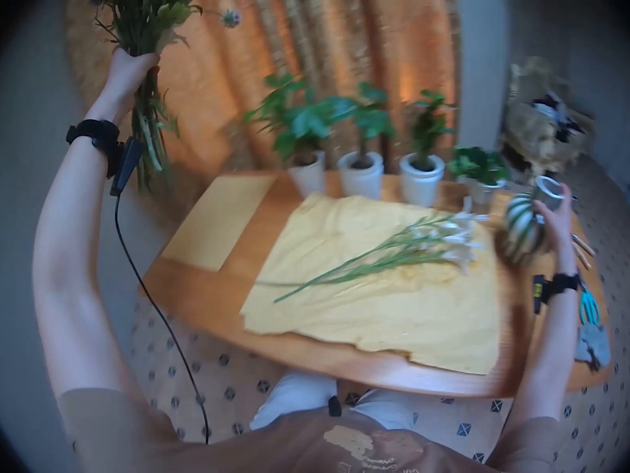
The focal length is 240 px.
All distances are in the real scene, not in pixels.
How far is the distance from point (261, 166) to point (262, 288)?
77.7 centimetres

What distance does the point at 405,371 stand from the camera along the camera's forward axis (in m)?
0.339

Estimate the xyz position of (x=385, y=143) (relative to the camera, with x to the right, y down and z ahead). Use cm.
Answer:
(37.4, -49.8, 119.5)

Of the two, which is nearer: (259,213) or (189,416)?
(259,213)

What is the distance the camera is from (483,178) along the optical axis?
1.527 ft

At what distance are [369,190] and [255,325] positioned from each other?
0.423 meters

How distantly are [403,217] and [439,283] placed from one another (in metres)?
0.172

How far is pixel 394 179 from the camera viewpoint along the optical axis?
0.634 meters

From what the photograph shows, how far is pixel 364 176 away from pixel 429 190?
17.3 centimetres

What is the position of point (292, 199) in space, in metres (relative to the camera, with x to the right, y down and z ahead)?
(-0.071, -0.115, 0.745)

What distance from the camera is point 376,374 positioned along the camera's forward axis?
1.133 feet

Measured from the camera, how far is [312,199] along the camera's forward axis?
624 mm

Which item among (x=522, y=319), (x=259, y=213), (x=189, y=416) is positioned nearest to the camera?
(x=522, y=319)

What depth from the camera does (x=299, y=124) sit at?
1.461 ft

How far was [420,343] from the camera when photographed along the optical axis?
0.363 meters

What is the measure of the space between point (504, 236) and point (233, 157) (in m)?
1.100

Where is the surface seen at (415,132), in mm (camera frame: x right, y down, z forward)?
(230, -240, 487)

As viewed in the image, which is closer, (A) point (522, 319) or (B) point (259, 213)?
(A) point (522, 319)

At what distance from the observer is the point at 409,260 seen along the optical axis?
1.584 ft

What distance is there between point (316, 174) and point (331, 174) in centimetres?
6.7

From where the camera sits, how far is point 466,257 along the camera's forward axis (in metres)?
0.424

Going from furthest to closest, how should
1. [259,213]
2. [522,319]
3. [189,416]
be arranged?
[189,416]
[259,213]
[522,319]

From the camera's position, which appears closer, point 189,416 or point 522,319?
point 522,319
